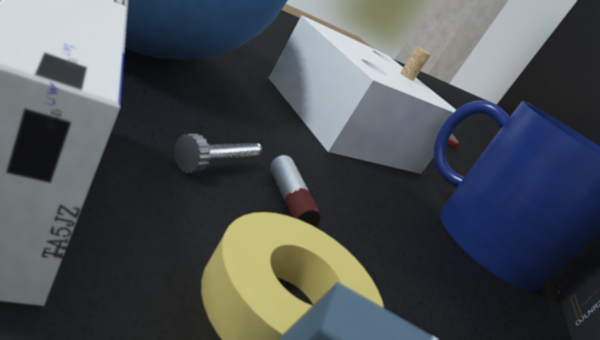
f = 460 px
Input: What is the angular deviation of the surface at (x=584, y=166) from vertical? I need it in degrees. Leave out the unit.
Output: 1
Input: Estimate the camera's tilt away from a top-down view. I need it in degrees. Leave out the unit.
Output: 66
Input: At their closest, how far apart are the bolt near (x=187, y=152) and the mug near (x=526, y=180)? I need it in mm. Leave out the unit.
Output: 160
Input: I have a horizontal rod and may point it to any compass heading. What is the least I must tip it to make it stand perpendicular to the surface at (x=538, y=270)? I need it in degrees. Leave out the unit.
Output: 3
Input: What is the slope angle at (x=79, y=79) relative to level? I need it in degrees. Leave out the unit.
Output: 0
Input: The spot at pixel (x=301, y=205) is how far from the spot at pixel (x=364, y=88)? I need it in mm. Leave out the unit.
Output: 131
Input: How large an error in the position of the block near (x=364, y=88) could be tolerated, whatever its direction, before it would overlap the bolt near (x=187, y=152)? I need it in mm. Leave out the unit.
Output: 95
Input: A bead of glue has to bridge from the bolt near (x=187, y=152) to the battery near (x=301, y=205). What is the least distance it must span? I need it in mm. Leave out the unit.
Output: 8
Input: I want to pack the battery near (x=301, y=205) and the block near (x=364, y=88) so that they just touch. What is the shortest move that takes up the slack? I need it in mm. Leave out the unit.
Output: 79
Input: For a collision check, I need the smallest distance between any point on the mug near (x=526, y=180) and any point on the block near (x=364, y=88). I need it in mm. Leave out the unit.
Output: 9
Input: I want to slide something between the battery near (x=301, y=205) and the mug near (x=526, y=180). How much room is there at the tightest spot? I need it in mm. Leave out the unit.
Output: 137
